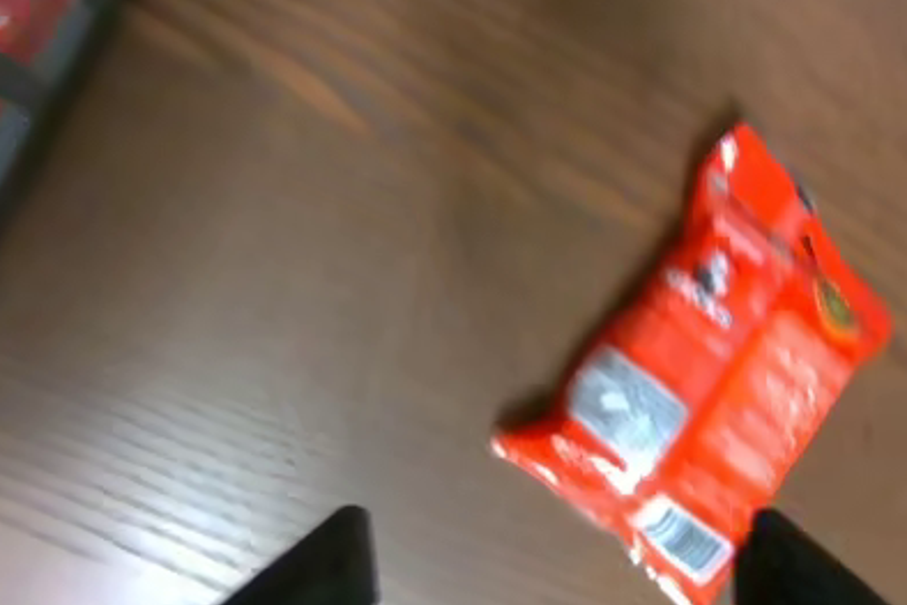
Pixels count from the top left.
The vertical direction in the image that takes the gripper toward the barcode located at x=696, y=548 is down.
Toward the red sweet bag located at x=707, y=383, the barcode must move in the image in this vertical direction: up.
To line up with the gripper, the barcode must be moved to the left in this image.
From the jaws, the red sweet bag located at x=707, y=383 is off to the right as seen in the photo.
